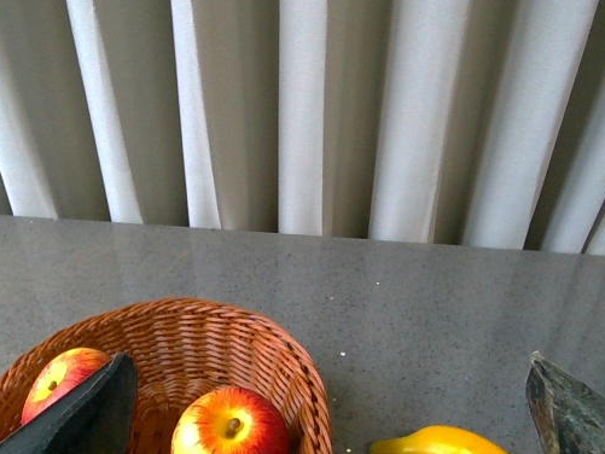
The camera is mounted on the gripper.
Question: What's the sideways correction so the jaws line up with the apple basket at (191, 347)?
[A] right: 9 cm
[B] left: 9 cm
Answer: B

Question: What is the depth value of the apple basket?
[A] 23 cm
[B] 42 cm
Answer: B

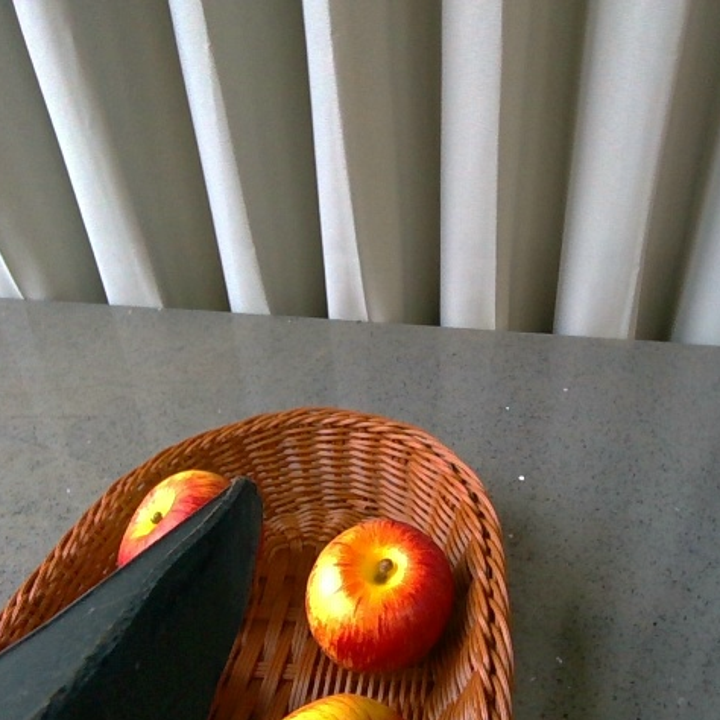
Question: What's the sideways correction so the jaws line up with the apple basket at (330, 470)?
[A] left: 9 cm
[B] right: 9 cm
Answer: A

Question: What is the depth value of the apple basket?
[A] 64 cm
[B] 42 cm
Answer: B

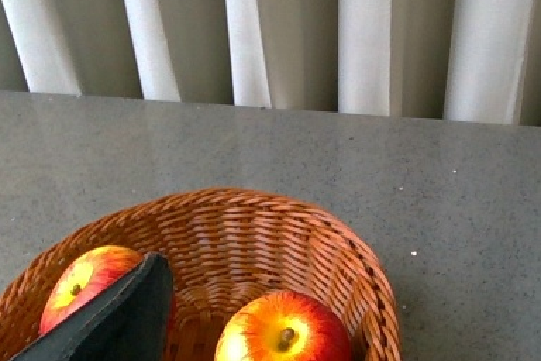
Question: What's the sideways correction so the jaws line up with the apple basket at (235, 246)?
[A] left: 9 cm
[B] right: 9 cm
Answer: A

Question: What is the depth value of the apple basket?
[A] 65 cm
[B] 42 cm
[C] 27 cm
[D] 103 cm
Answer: B

